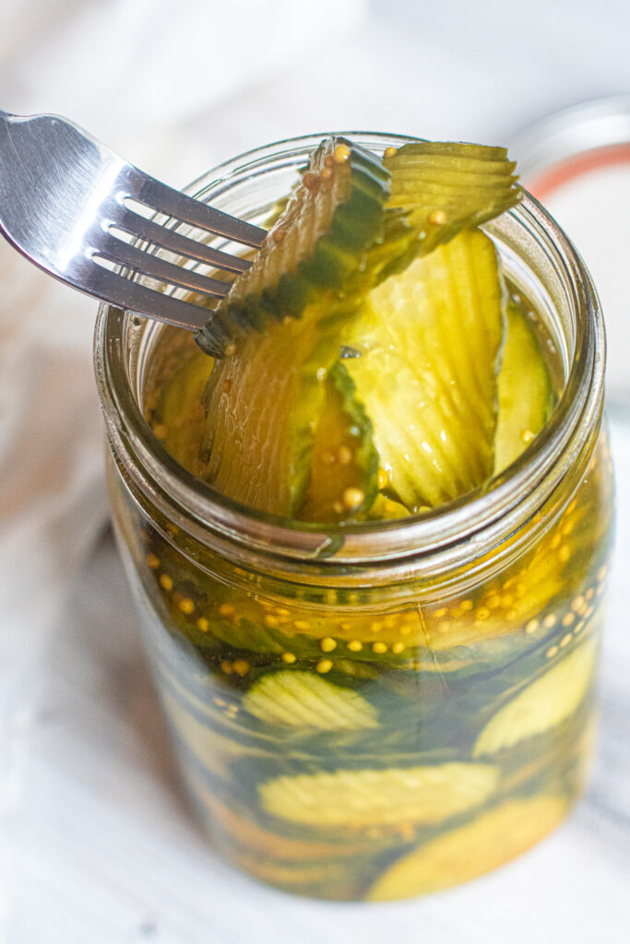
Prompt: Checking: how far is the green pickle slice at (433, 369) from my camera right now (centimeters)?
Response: 27.9 centimeters

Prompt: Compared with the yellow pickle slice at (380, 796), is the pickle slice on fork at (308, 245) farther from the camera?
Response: No

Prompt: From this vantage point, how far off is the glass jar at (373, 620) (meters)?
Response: 0.287 meters

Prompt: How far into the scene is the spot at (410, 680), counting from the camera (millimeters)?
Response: 298 millimeters

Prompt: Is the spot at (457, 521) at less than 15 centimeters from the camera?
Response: No

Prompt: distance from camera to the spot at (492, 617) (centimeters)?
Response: 29.5 centimeters

